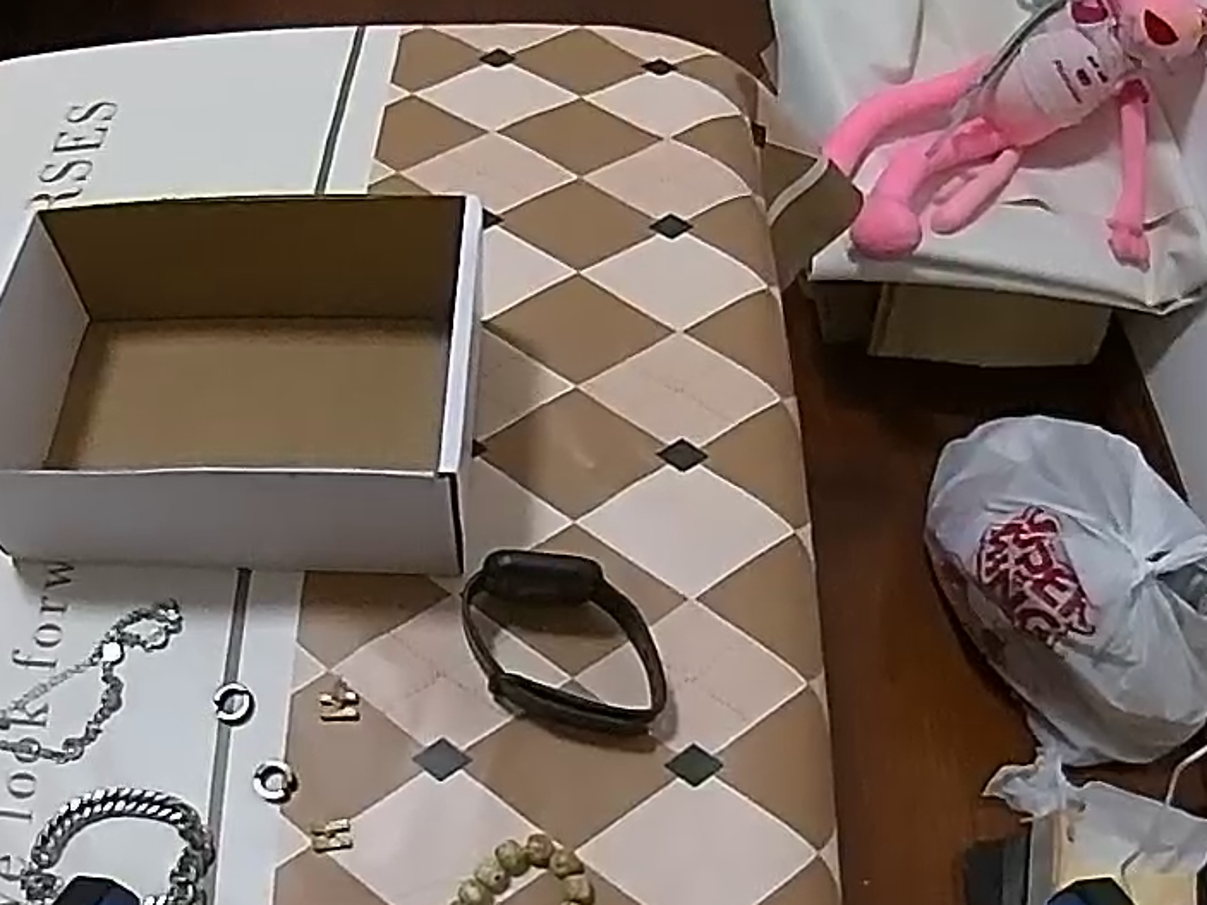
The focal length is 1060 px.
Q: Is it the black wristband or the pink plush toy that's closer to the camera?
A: the black wristband
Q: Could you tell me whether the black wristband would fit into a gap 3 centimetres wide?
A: no
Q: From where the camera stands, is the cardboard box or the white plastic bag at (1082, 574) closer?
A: the cardboard box
